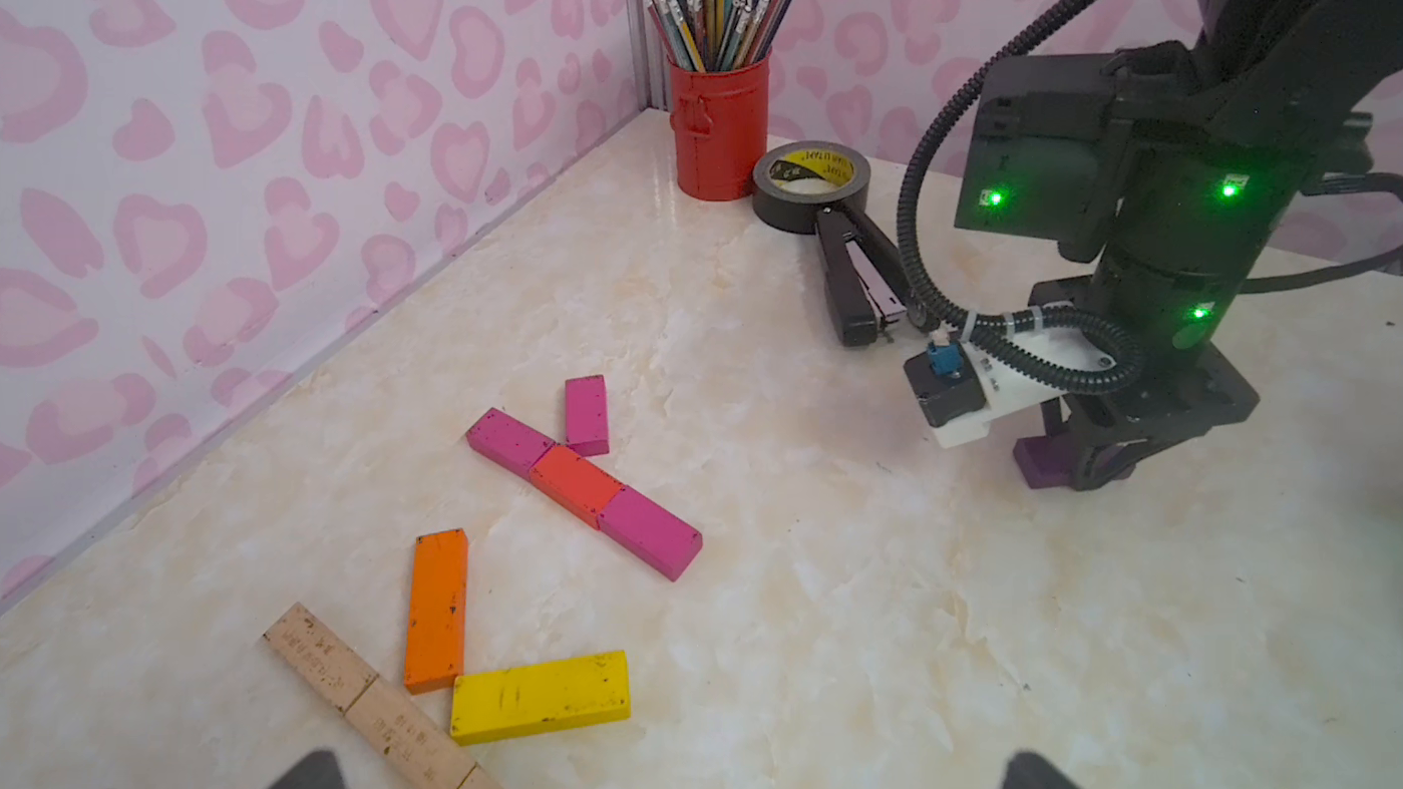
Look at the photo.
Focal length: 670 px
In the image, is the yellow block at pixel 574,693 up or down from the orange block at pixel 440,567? down
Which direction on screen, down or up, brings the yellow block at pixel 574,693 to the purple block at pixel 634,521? up
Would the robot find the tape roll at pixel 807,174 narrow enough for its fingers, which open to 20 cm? yes
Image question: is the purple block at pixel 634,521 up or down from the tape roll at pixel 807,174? down
